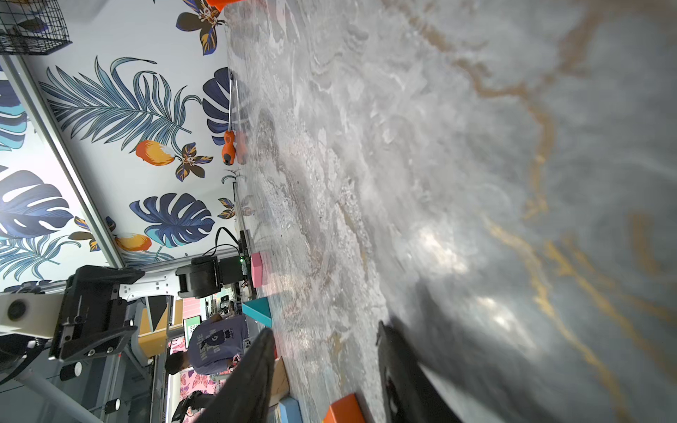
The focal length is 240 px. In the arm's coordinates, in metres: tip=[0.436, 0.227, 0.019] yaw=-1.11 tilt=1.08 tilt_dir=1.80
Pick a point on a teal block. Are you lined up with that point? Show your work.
Teal block: at (257, 309)
Going straight down, the gripper lands at: (367, 325)
Error right in the image ≈ -0.271 m
Error up in the image ≈ -0.173 m (measured in the arm's xy plane; from this camera angle, the point appears above the landing spot)
Image right, in the arm's axes = (cos(yaw), sin(yaw)) = (cos(-1.11), sin(-1.11)) = (0.445, -0.896)
Image up, in the arm's axes = (-sin(yaw), cos(yaw)) = (0.896, 0.445)
Move = error right × image right + error up × image up = -0.271 × (0.445, -0.896) + (-0.173) × (0.896, 0.445) = (-0.276, 0.166) m
Goal = tip + move = (0.436, 0.227) + (-0.276, 0.166) = (0.160, 0.393) m
Distance to move = √((-0.276)² + 0.166²) = 0.322 m
Lined up (within 0.02 m)? 0.322 ≥ 0.02, so no
